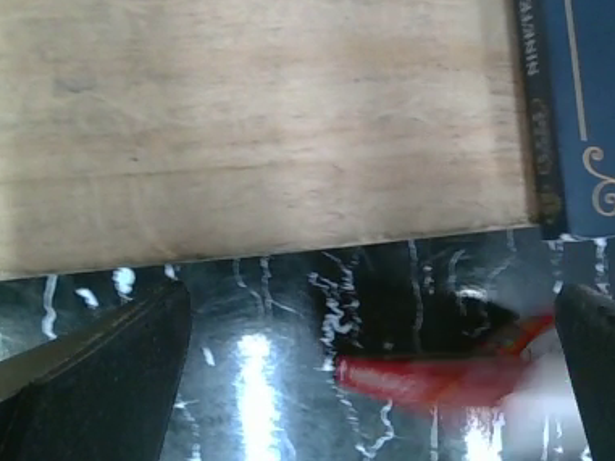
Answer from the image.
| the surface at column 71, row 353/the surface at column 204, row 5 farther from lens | The surface at column 204, row 5 |
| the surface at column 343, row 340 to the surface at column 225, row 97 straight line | 246 mm |
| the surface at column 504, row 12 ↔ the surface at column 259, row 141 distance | 72 mm |
